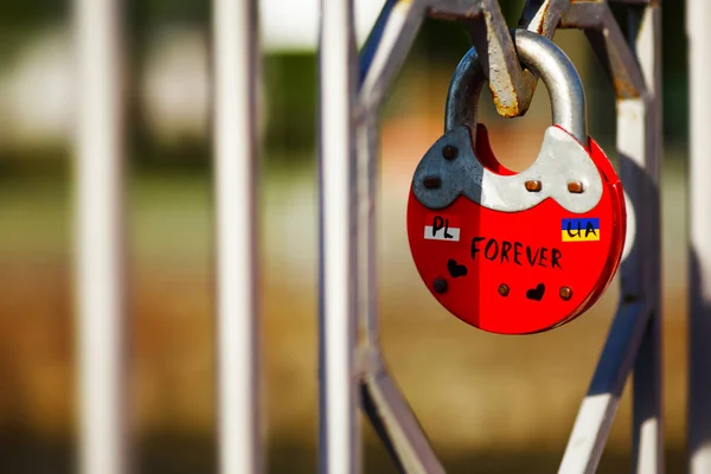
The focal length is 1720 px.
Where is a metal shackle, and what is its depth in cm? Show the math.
Location: (538, 64)
Edges: (449, 85), (582, 84)
Span in pixels = sqrt((582 - 449)^2 + (85 - 84)^2) = 133 px
Real span: about 4.9 cm
Depth = focal length * real span / span in pixels = 1720 * 4.9 / 133 = 63.4 cm
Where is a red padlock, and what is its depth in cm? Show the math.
Location: (512, 213)
Edges: (510, 332), (524, 31)
Span in pixels = sqrt((524 - 510)^2 + (332 - 31)^2) = 301 px
Real span: about 11.0 cm
Depth = focal length * real span / span in pixels = 1720 * 11.0 / 301 = 62.9 cm
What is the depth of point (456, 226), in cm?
63.5
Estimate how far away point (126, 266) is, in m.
0.546
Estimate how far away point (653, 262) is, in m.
0.731
